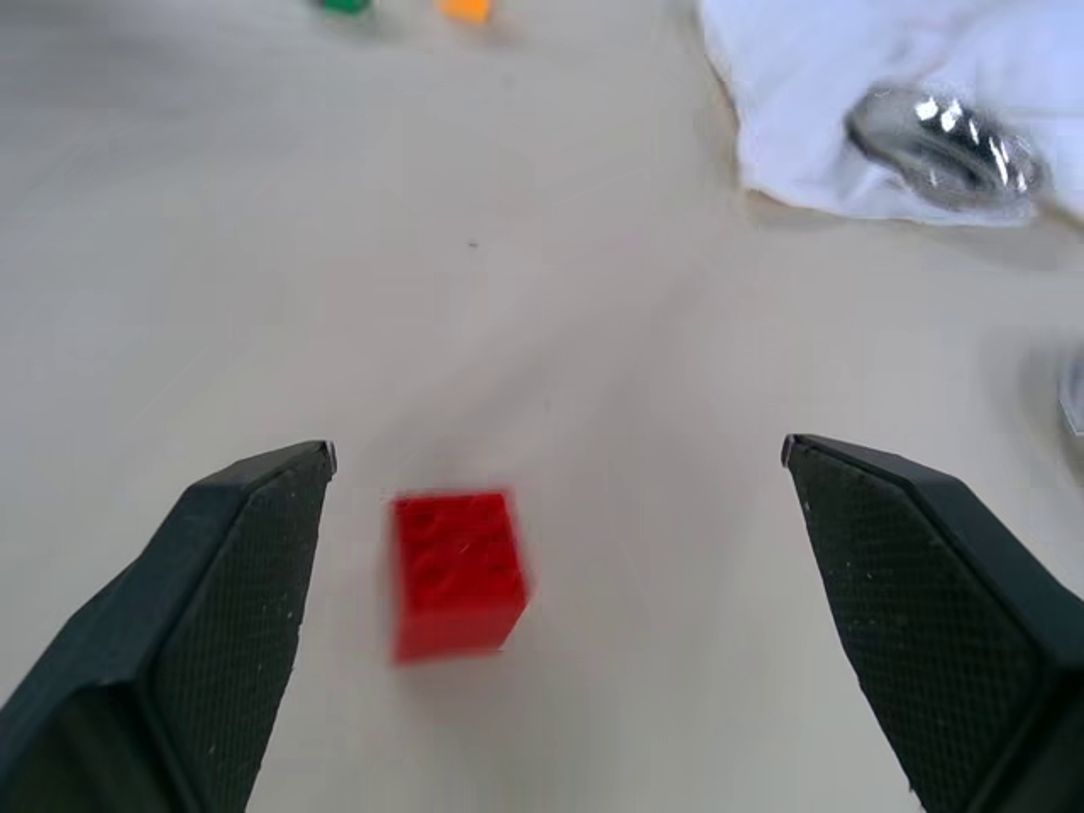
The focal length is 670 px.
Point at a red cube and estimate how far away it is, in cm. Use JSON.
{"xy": [454, 571], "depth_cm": 16.4}
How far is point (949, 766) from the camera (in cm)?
6.6
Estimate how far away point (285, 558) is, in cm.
8.2
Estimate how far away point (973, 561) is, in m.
0.064
